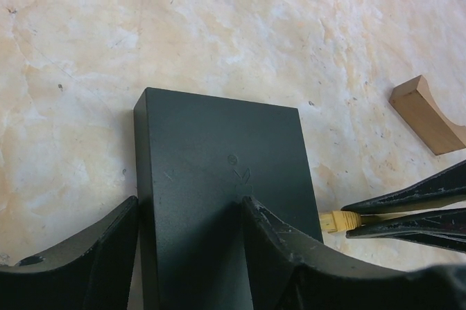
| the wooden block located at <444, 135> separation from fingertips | 26.9 cm |
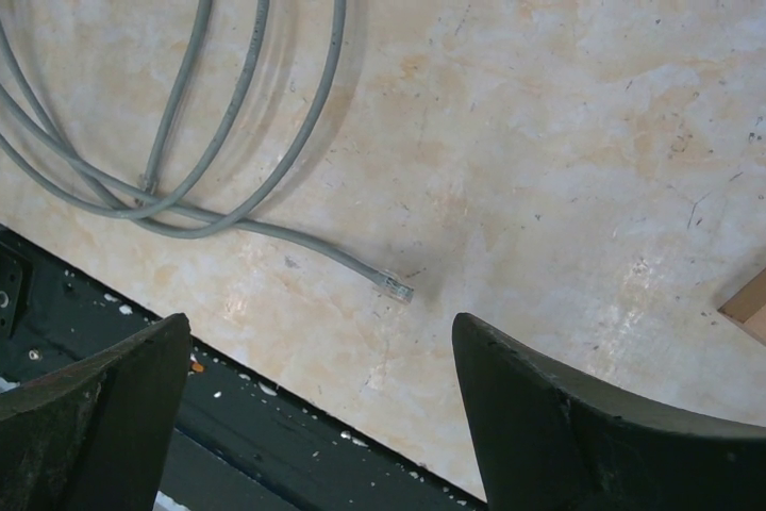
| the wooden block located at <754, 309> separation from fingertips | 18.3 cm |
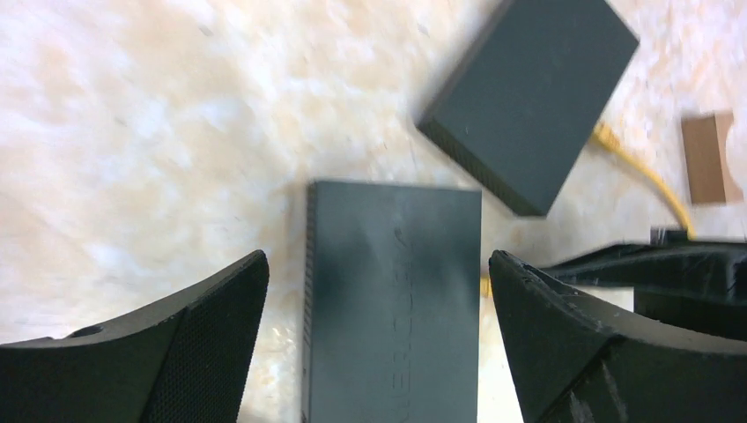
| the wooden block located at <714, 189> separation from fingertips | 32.6 cm |
